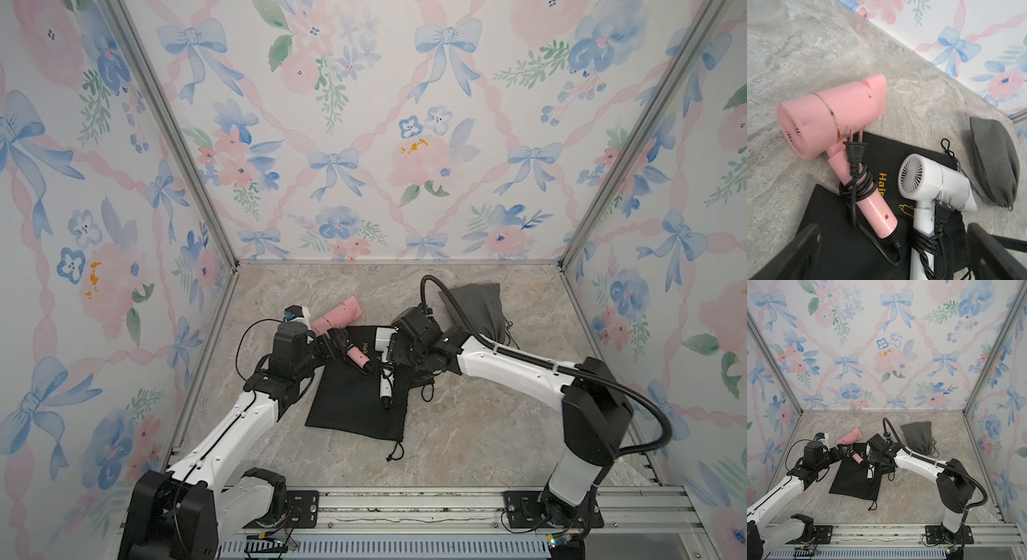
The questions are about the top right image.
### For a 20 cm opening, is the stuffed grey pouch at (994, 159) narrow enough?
Yes.

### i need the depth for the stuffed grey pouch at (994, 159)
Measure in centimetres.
41.6 cm.

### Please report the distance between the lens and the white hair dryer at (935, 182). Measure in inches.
9.8 in.

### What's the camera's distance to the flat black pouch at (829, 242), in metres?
0.199 m.

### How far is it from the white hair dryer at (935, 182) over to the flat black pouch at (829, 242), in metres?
0.157 m.

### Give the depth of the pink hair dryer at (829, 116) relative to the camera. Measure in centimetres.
18.9 cm.

